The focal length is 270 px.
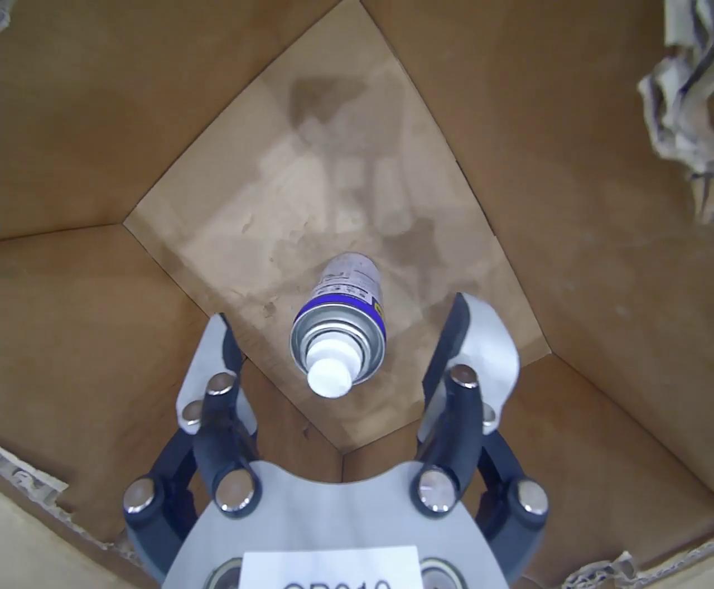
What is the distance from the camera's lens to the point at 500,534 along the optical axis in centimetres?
6.2

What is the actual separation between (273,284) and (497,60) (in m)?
0.186

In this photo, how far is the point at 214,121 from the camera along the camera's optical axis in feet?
0.578

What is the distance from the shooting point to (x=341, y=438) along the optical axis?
0.269m

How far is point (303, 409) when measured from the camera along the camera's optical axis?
0.843 feet

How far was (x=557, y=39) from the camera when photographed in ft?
0.226

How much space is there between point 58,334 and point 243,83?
17.4cm

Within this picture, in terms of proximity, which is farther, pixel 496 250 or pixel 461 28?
pixel 496 250

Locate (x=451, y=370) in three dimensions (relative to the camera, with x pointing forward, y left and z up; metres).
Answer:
(0.080, -0.029, -0.023)

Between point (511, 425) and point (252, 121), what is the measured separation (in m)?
0.288

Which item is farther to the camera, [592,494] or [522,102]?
[592,494]

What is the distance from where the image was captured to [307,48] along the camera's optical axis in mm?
159

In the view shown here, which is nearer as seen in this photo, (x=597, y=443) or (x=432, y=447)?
(x=432, y=447)

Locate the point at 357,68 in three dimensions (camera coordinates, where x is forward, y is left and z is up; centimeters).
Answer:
(16.2, -0.2, 14.0)

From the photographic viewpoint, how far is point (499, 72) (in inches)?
3.83

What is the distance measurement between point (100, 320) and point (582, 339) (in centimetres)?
28.6

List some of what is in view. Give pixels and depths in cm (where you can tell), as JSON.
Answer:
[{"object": "cardboard box", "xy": [585, 222], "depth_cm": 10.4}, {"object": "spray can", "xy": [340, 328]}]

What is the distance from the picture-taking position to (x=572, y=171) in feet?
0.313
